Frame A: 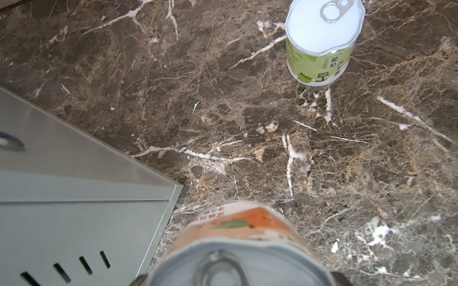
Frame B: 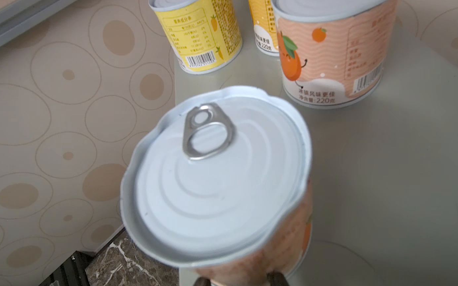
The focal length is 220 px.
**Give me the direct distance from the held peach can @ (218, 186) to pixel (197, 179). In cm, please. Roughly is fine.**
About 1 cm.

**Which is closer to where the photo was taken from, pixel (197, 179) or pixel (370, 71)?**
Pixel (197, 179).

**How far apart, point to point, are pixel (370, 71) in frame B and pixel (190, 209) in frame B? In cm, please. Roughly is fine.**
About 14 cm.

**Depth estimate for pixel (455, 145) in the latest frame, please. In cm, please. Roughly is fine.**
About 12 cm.

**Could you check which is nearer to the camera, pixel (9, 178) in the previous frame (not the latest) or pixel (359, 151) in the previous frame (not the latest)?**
Pixel (9, 178) in the previous frame (not the latest).

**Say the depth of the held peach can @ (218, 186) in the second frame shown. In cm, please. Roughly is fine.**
About 8 cm.

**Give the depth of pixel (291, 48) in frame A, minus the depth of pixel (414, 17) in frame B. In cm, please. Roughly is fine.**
-13 cm.

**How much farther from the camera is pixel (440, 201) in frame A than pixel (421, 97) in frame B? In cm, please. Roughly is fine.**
7 cm.

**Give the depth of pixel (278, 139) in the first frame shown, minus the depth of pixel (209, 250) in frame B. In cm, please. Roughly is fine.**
20 cm.

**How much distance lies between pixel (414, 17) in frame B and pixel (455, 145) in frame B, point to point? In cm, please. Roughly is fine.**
About 37 cm.

